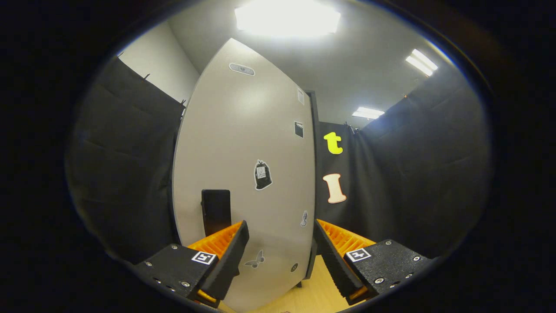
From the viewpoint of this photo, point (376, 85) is 169.6 centimeters away.
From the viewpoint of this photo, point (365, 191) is 96.5 centimeters away.
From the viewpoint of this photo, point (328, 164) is 119.4 centimeters away.
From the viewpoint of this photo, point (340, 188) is 108.0 centimeters away.
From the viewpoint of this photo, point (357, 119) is 307.9 centimeters away.
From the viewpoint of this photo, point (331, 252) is 8.0 centimeters away.
